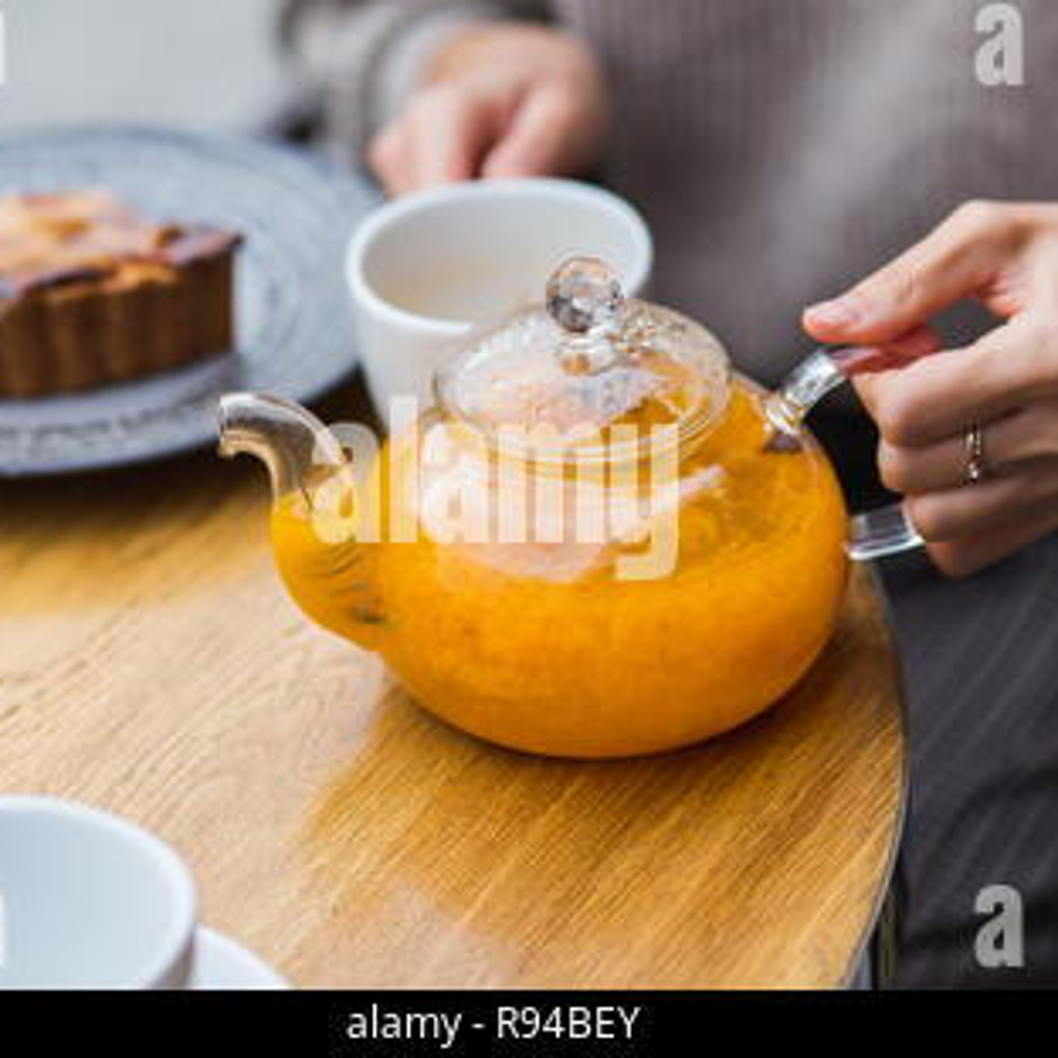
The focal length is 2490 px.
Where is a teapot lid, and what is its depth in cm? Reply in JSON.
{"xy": [584, 371], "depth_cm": 67.3}
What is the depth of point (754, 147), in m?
1.047
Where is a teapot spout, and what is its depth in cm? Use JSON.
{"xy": [310, 513], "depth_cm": 69.8}
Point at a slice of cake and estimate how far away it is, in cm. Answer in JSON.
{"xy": [83, 296], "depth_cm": 86.4}
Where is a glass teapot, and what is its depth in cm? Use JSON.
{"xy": [578, 530], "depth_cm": 66.8}
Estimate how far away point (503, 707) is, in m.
0.693
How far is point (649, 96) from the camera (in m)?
1.054
